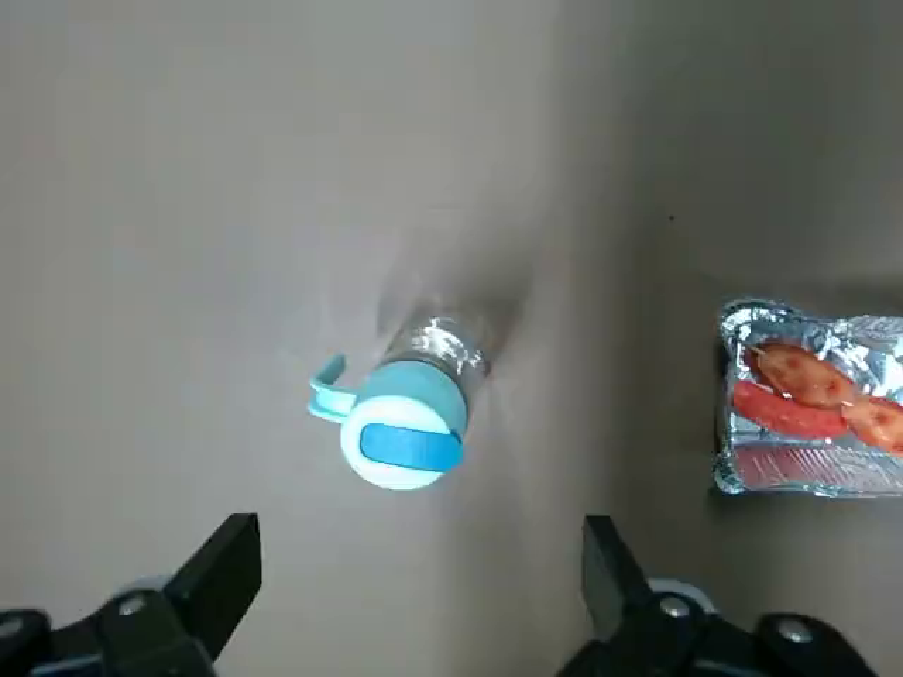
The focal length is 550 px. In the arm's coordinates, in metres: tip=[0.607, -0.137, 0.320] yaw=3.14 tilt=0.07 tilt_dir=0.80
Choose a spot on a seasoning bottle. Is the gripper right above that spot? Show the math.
Seasoning bottle: pixel (411, 418)
Spot straight below the gripper: (461, 371)
Error right in the image ~ -0.023 m
Error up in the image ~ -0.009 m
Image right, in the arm's axes = (cos(yaw), sin(yaw)) = (cos(3.14), sin(3.14)) = (-1.000, 0.002)
Image up, in the arm's axes = (-sin(yaw), cos(yaw)) = (-0.002, -1.000)
Move = error right * image right + error up * image up = -0.023 * (-1.000, 0.002) + (-0.009) * (-0.002, -1.000) = (0.023, 0.009) m
New position = tip + move = (0.607, -0.137) + (0.023, 0.009) = (0.630, -0.128) m
Distance to move = sqrt(0.023**2 + 0.009**2) = 0.025 m
Lined up (within 0.02 m)? 0.025 >= 0.02, so no
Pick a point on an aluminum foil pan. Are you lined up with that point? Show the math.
Aluminum foil pan: pixel (811, 418)
Spot straight below the gripper: (461, 371)
Error right in the image ~ 0.288 m
Error up in the image ~ -0.067 m
Image right, in the arm's axes = (cos(yaw), sin(yaw)) = (cos(3.14), sin(3.14)) = (-1.000, 0.002)
Image up, in the arm's axes = (-sin(yaw), cos(yaw)) = (-0.002, -1.000)
Move = error right * image right + error up * image up = 0.288 * (-1.000, 0.002) + (-0.067) * (-0.002, -1.000) = (-0.288, 0.068) m
New position = tip + move = (0.607, -0.137) + (-0.288, 0.068) = (0.319, -0.069) m
Distance to move = sqrt((-0.288)**2 + 0.068**2) = 0.296 m
Lined up (within 0.02 m)? 0.296 >= 0.02, so no
